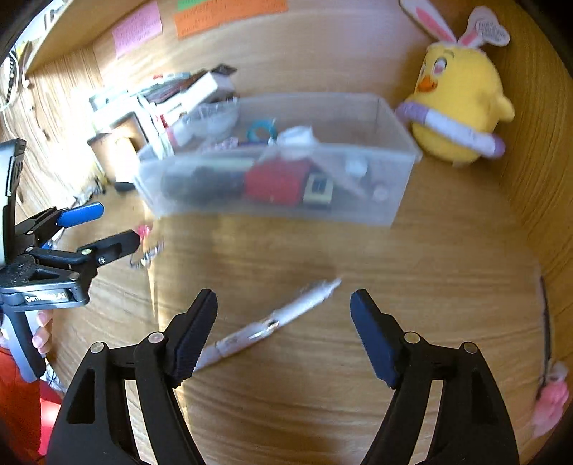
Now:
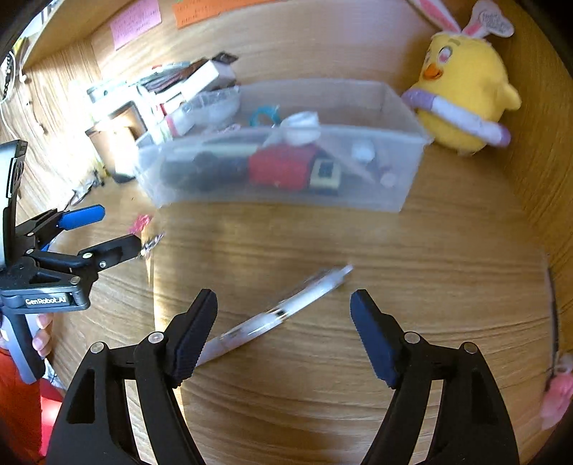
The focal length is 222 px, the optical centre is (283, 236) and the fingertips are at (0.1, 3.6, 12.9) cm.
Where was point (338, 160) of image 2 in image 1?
[331, 176]
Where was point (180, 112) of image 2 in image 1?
[180, 123]
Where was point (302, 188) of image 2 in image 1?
[296, 203]
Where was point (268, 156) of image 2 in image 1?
[264, 171]
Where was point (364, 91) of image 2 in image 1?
[359, 105]
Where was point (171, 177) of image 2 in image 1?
[171, 190]
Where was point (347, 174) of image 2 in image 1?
[340, 189]
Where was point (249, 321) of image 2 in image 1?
[246, 328]
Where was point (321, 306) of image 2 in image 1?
[312, 317]
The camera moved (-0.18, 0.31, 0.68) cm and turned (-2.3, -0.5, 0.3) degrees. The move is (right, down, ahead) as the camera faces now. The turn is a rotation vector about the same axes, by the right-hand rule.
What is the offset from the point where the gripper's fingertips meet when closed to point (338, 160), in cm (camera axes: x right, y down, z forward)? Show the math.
In image 1: (331, 176)
Lens distortion: small
With the camera's turn undone = (331, 176) rotated by (2.3, 0.5, -0.3) degrees = (333, 166)
Disparity in y = 166 - 160 = 6 px, too small to triangulate
Depth ≈ 14.1 cm
Right of the camera ≈ 3.7 cm
Down from the camera ≈ -5.1 cm
Offset = (right, down, depth) - fingertips = (3.7, -5.1, 14.1) - (0.1, 3.6, 12.9) = (3.6, -8.7, 1.2) cm
Between the fingers? no
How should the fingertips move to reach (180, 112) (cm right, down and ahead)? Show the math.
In image 1: (180, 123)
Lens distortion: too large to triangulate
Depth ≈ 22.3 cm
Right of the camera ≈ -12.8 cm
Down from the camera ≈ -15.5 cm
Offset = (right, down, depth) - fingertips = (-12.8, -15.5, 22.3) - (0.1, 3.6, 12.9) = (-12.9, -19.1, 9.4) cm
Between the fingers? no
